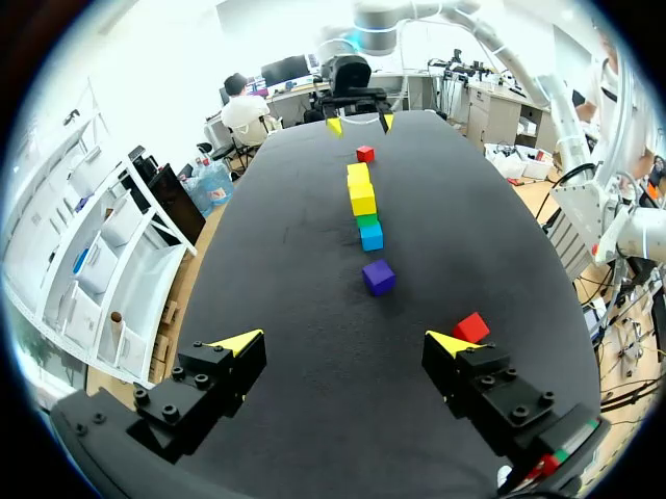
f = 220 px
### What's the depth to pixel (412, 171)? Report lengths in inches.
17.6 in.

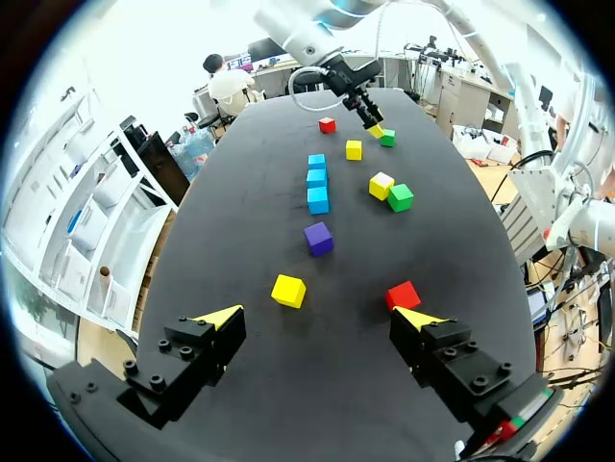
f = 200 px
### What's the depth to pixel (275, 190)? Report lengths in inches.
14.7 in.

